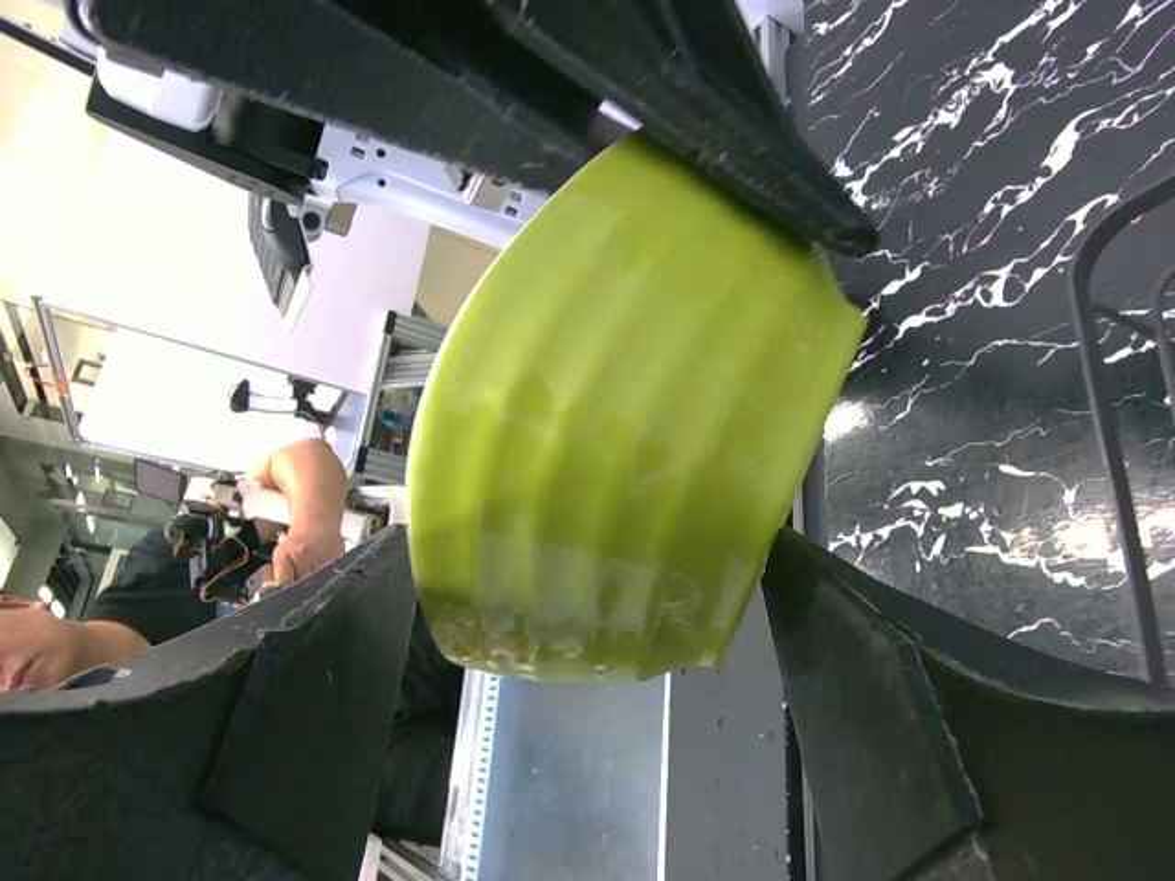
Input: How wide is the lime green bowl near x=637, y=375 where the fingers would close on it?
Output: ~0.053 m
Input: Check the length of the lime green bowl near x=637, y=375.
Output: ~0.088 m
